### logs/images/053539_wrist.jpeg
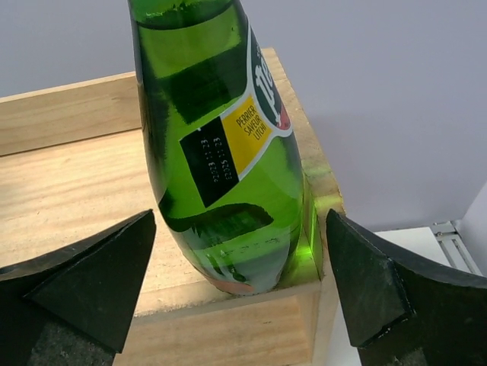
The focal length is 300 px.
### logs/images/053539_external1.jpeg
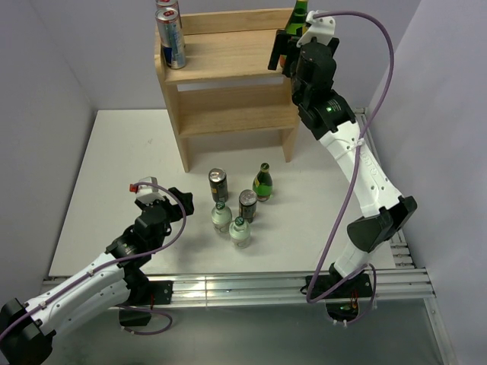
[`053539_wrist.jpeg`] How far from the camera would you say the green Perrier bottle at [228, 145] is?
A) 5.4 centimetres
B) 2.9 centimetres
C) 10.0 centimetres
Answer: C) 10.0 centimetres
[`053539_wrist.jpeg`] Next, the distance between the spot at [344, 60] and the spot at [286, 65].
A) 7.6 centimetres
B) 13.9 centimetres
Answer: A) 7.6 centimetres
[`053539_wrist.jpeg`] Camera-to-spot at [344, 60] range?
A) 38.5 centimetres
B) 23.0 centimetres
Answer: A) 38.5 centimetres
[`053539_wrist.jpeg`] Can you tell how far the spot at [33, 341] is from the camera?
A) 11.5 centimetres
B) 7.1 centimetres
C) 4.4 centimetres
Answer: B) 7.1 centimetres
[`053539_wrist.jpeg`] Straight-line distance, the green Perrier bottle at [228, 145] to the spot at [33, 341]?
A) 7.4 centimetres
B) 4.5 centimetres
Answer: A) 7.4 centimetres
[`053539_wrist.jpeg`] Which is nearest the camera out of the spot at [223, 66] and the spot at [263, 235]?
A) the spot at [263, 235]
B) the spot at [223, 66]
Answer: B) the spot at [223, 66]
